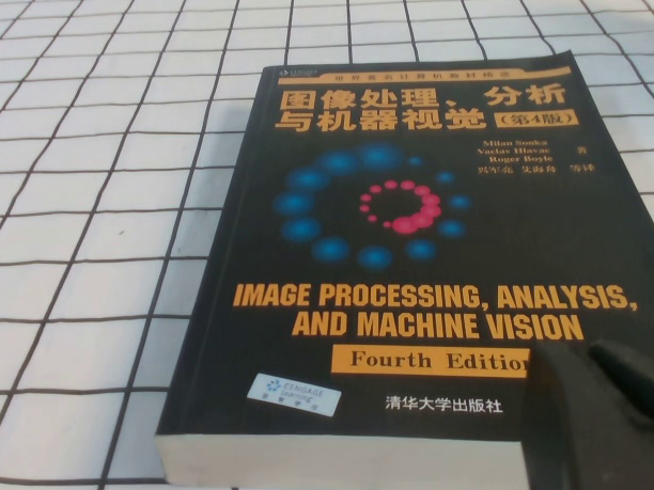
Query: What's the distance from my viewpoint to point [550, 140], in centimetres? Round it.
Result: It's about 31 cm away.
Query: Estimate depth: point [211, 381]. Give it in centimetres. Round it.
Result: Its depth is about 21 cm.
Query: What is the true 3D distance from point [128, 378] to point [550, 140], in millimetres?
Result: Close to 216 mm.
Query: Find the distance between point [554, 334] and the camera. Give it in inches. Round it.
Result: 9 in, roughly.
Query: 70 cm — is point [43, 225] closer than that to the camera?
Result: yes
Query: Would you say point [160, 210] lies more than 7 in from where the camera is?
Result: yes
